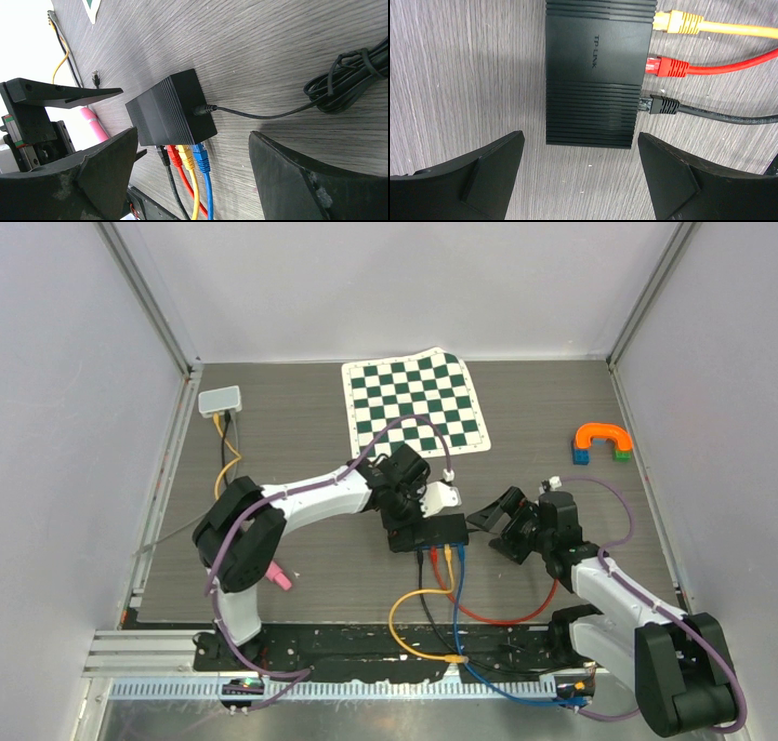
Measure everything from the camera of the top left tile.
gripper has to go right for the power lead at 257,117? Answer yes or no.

yes

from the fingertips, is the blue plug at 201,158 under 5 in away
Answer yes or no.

yes

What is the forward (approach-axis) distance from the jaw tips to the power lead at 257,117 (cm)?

0.8 cm

